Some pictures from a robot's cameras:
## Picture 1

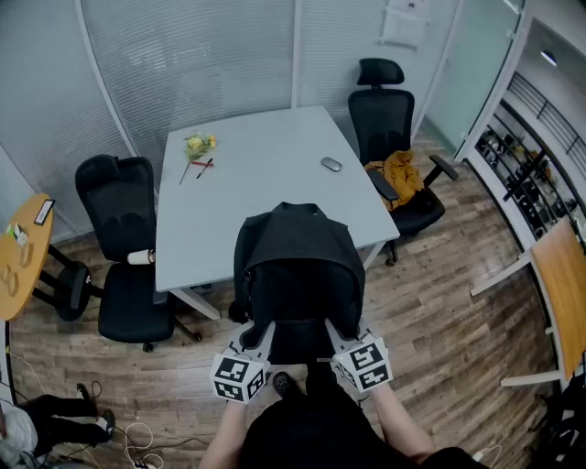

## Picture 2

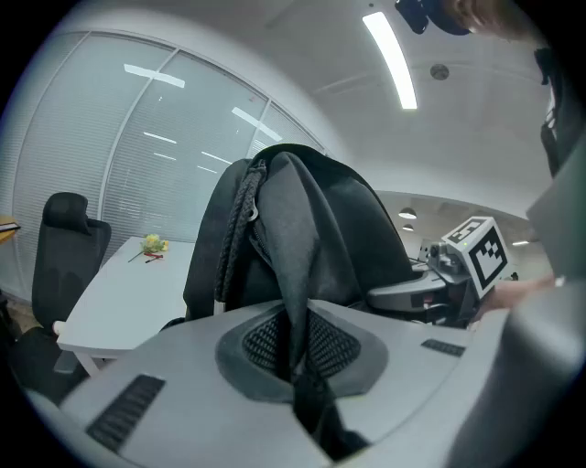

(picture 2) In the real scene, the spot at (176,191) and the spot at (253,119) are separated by 3ft, point to point.
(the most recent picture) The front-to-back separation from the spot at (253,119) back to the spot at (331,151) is 3ft.
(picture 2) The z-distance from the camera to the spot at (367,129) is 7ft.
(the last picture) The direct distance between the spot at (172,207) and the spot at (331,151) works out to 7ft.
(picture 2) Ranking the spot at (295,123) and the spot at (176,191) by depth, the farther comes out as the spot at (295,123).
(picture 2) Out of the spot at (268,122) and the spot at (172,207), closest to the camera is the spot at (172,207).
